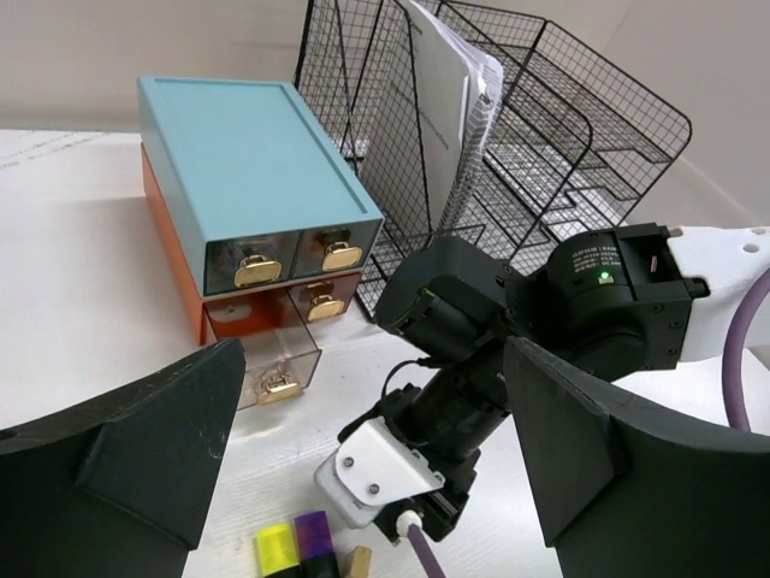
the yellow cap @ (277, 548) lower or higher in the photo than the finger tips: lower
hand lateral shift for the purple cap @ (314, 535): 5.2 cm to the left
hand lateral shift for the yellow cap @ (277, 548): 7.7 cm to the left
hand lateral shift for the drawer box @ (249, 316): 12.7 cm to the left
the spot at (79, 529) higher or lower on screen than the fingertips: lower
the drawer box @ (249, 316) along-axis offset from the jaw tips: 18.9 cm
